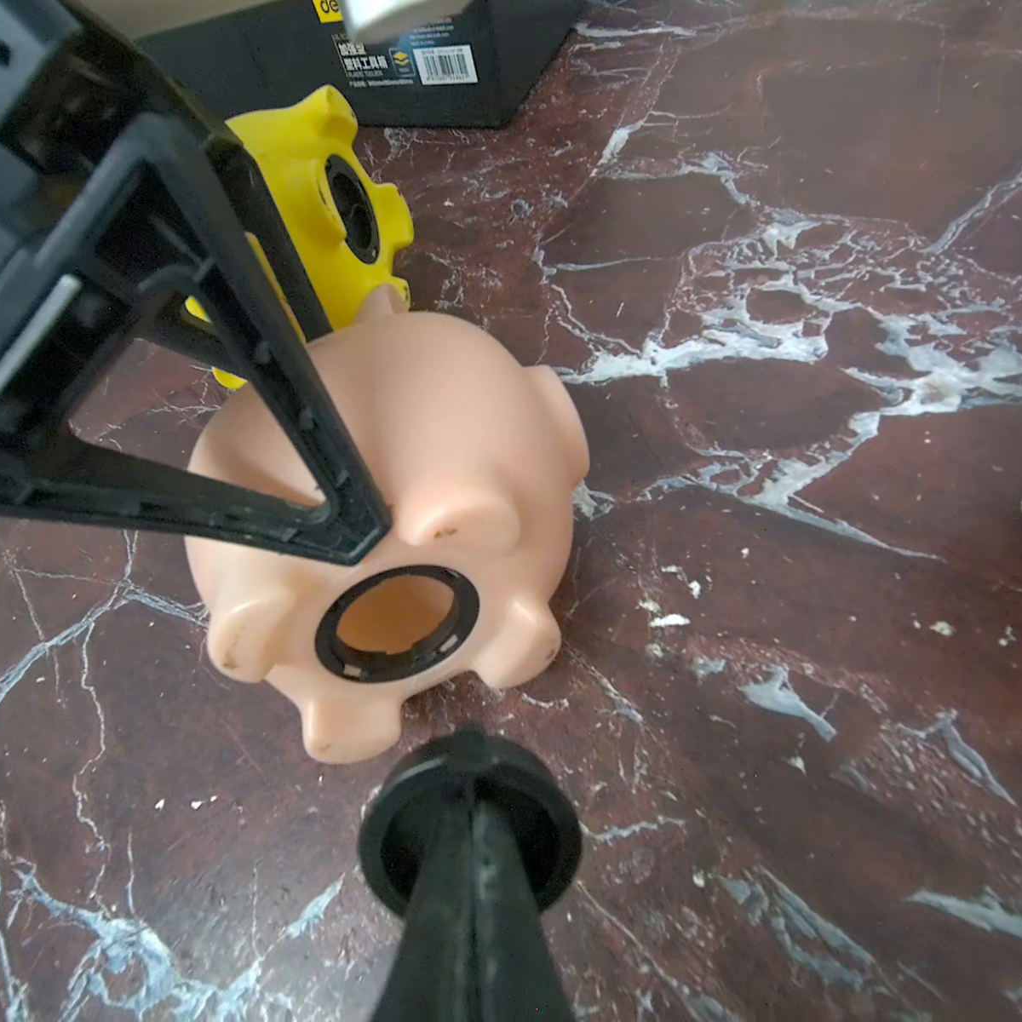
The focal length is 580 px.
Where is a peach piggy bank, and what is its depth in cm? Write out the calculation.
Pixel: (467, 431)
Endpoints: (299, 712), (517, 364)
Apparent size = √((517 − 299)² + (712 − 364)²) = 411 px
True size ≈ 10.8 cm
Distance from the camera = focal length × true size ÷ apparent size = 580 × 10.8 ÷ 411 = 15.2 cm
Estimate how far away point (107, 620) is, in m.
0.257
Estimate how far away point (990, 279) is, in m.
0.229
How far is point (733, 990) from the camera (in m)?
0.146
